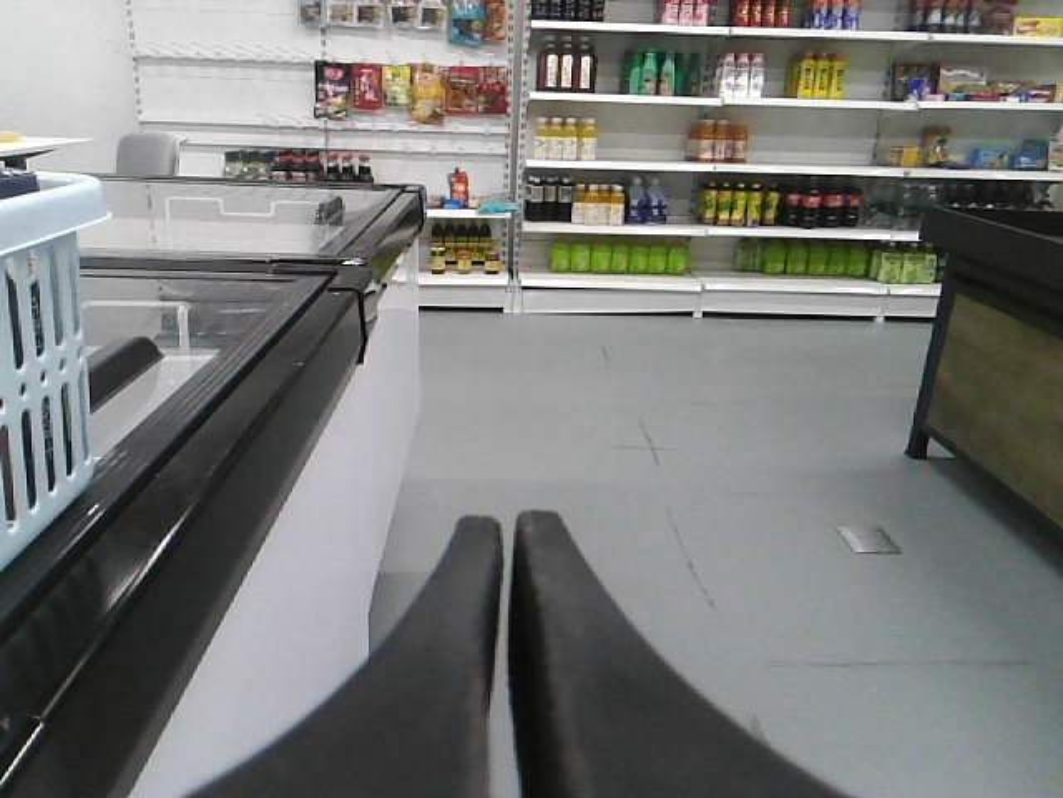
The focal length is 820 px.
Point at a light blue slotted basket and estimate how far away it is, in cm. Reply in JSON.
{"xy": [42, 358], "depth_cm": 35.9}
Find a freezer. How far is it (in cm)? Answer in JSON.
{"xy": [200, 416], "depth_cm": 53.3}
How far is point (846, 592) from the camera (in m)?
1.847
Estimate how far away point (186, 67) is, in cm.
404.6
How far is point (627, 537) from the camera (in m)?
2.046
